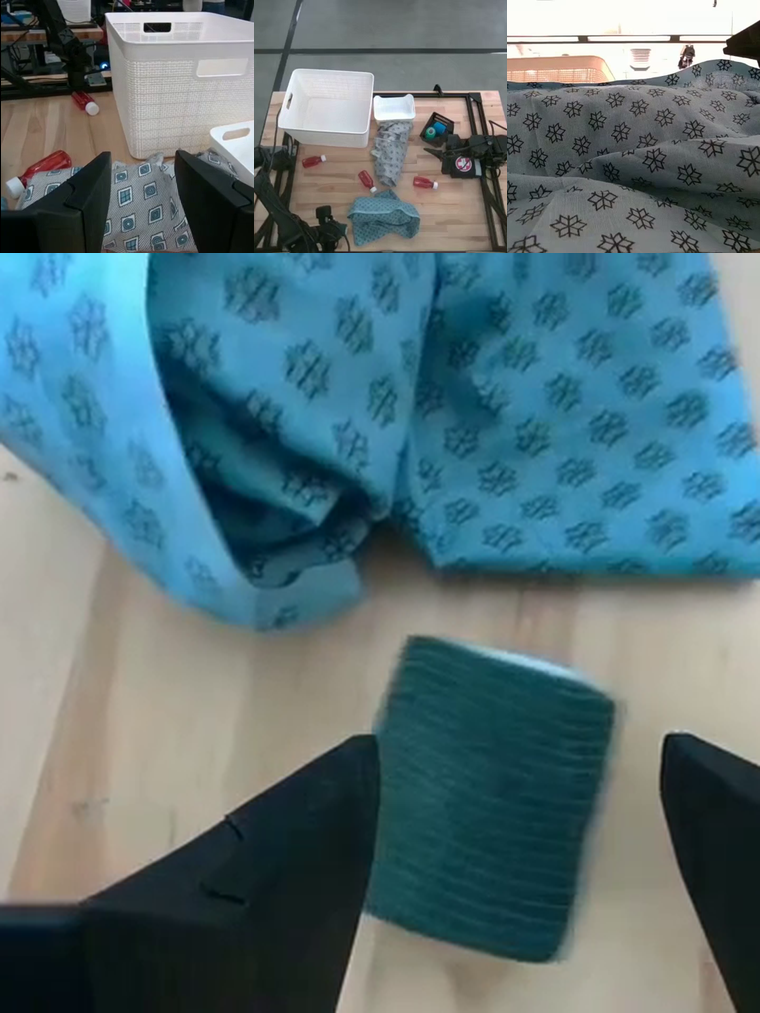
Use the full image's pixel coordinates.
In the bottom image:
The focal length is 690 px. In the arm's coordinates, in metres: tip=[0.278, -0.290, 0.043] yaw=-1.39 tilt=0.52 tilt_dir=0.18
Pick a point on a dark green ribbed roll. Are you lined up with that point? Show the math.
Dark green ribbed roll: at (488, 790)
Going straight down, the gripper lands at: (509, 758)
Offset right in the picture ≈ -0.005 m
Offset up in the picture ≈ -0.006 m
Picture right, in the arm's axes = (cos(yaw), sin(yaw)) = (cos(-1.39), sin(-1.39)) = (0.180, -0.984)
Picture up, in the arm's axes = (-sin(yaw), cos(yaw)) = (0.984, 0.180)
Move = offset right · picture right + offset up · picture up = -0.005 · (0.180, -0.984) + (-0.006) · (0.984, 0.180) = (-0.007, 0.004) m
New position = tip + move = (0.278, -0.290) + (-0.007, 0.004) = (0.271, -0.286) m
Length of the move = √((-0.007)² + 0.004²) = 0.008 m
Lined up (within 0.02 m)? 0.008 < 0.02, so yes
